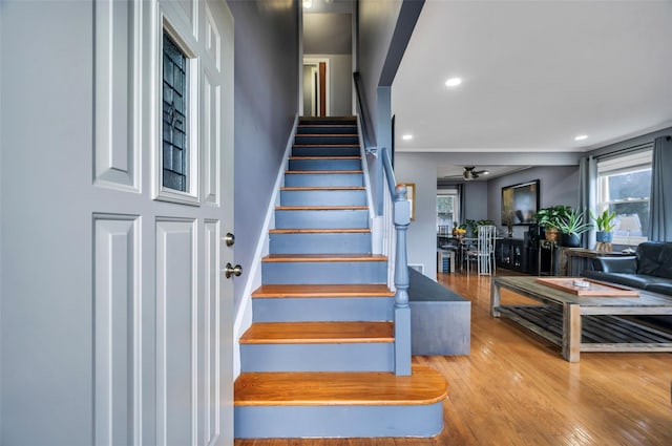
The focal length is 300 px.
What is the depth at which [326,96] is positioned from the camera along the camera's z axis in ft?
19.9

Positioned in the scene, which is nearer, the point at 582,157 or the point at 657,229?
the point at 657,229

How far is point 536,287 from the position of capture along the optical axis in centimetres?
300

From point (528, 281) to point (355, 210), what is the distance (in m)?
2.18

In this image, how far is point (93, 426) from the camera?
1.92 feet

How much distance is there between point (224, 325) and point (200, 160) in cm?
65

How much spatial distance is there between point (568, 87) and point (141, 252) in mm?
4037

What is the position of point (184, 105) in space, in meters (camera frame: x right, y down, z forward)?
(-0.49, -0.38, 0.97)

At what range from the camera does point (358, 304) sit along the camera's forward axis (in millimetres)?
1841

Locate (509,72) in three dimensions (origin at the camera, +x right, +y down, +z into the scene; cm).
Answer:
(165, -142, 285)

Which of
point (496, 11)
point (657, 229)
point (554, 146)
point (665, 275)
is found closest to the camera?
point (496, 11)

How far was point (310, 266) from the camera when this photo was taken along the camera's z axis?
210 centimetres

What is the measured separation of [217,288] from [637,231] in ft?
20.5

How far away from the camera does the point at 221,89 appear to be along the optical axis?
1181mm

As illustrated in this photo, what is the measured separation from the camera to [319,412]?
1.39 m

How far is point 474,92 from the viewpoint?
10.9 feet

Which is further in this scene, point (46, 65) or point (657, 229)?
point (657, 229)

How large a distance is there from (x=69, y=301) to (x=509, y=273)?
7766 millimetres

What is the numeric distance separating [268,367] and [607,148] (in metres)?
6.50

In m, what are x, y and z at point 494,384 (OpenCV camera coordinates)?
(1.06, 1.08, 2.01)

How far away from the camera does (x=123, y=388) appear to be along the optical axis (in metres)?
0.67

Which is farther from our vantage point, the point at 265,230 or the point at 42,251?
the point at 265,230

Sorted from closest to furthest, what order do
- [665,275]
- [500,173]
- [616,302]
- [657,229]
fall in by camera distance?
[616,302] < [665,275] < [657,229] < [500,173]
